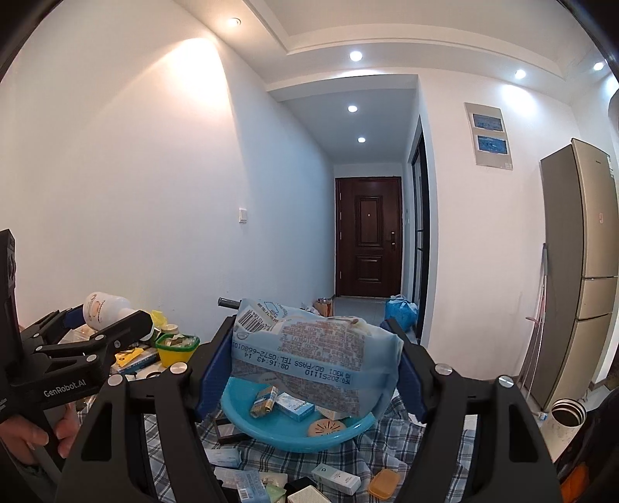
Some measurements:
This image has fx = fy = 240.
Q: closer to camera: the point at [367, 278] or the round tan disc at [326, 428]?
A: the round tan disc at [326, 428]
Q: Depth-wise, how much farther is the yellow tub at [176, 348] than the pale blue plastic packet at [310, 356]? [metres] Roughly is fine.
A: 0.50 m
Q: Is the point at [442, 95] further away from the camera than the point at [240, 327]?
A: yes
Q: How far back from the lens is the point at [400, 384]? [metres] Roughly is fine.
A: 0.08 m
Q: The point at [420, 211] is it farther from camera than the point at [360, 274]?
A: no
Q: Check: the point at [359, 140] nearer than 6.3 m to camera?
A: yes
Q: What is the Euclidean distance between the yellow tub at [176, 348] and the pale blue plastic packet at [310, 356]? [metres] Roughly is fine.
A: 0.67 m
